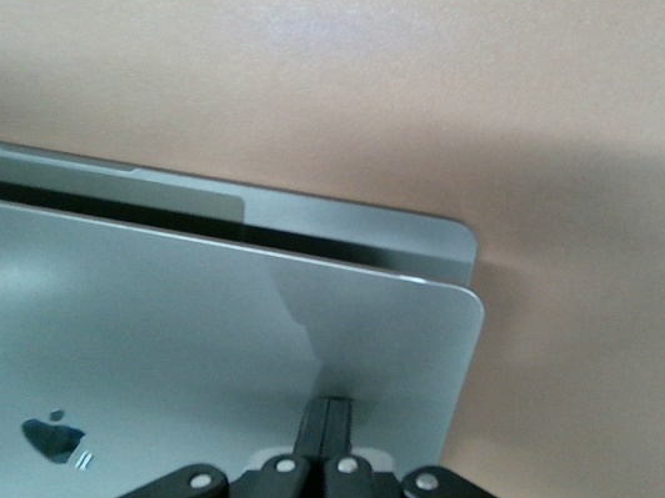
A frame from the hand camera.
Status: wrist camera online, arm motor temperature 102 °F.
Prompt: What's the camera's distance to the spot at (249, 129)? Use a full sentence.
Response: Measured from the camera, the spot at (249, 129) is 173 mm away.

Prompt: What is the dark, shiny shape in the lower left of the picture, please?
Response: An Apple logo

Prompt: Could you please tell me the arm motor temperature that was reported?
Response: The reported arm motor temperature is 102 °F.

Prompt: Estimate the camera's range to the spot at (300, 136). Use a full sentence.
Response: The distance from the camera to the spot at (300, 136) is 171 mm.

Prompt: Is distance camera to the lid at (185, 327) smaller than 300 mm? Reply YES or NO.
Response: YES

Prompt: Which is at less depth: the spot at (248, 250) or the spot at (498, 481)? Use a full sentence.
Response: Comparing how far the spot at (248, 250) and the spot at (498, 481) are from the camera, the nearer is the spot at (248, 250).

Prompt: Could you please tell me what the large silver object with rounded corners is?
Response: A laptop

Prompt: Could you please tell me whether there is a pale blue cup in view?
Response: No, there is no pale blue cup in view.

